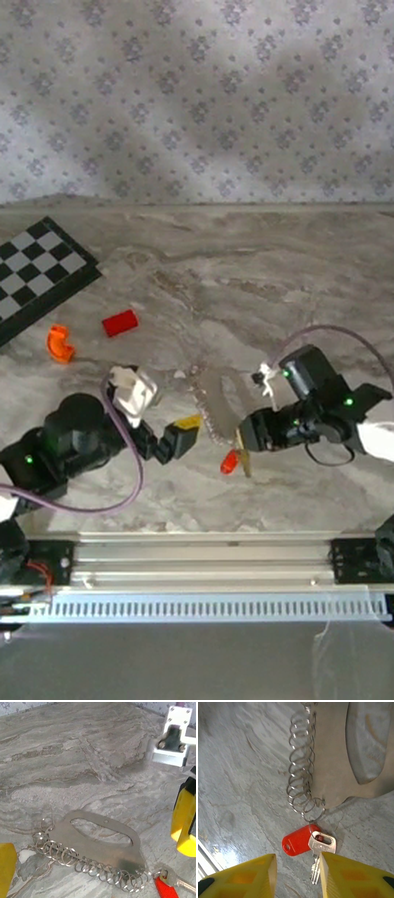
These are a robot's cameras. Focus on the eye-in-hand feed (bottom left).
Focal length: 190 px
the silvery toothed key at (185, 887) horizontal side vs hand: right
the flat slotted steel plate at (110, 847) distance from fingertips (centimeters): 19.0
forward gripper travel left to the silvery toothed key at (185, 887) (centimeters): 9.2
